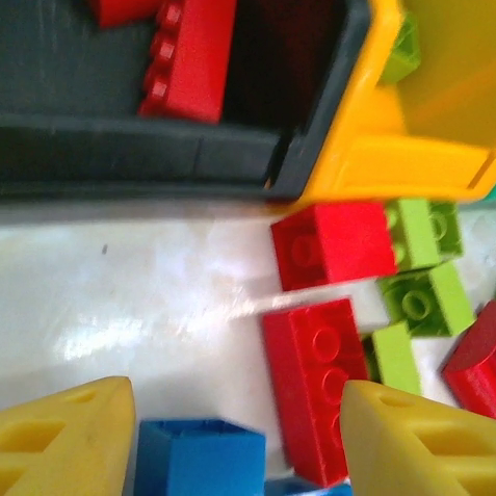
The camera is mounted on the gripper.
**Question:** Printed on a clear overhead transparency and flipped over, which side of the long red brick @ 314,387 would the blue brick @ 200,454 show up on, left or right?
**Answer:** right

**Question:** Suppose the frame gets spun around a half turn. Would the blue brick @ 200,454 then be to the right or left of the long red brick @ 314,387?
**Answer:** right

